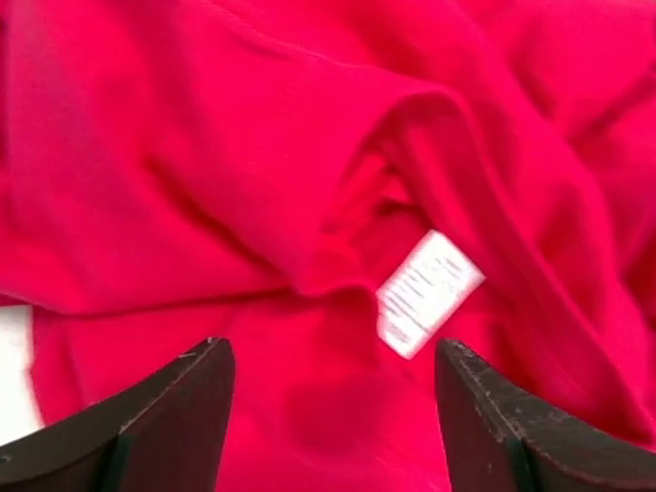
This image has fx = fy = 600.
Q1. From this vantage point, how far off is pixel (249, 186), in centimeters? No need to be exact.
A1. Pixel (249, 186) has a depth from the camera of 18 centimeters.

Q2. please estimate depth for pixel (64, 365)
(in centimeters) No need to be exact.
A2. Along the camera's viewing axis, pixel (64, 365) is 21 centimeters out.

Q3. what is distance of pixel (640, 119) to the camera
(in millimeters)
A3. Looking through the camera, pixel (640, 119) is about 214 millimeters away.

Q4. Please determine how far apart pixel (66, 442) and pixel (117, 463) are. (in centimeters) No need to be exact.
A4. The Euclidean distance from pixel (66, 442) to pixel (117, 463) measures 1 centimeter.

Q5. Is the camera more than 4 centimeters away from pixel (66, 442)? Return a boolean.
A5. True

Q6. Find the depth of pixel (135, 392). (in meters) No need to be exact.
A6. Relative to the camera, pixel (135, 392) sits at a depth of 0.11 meters.

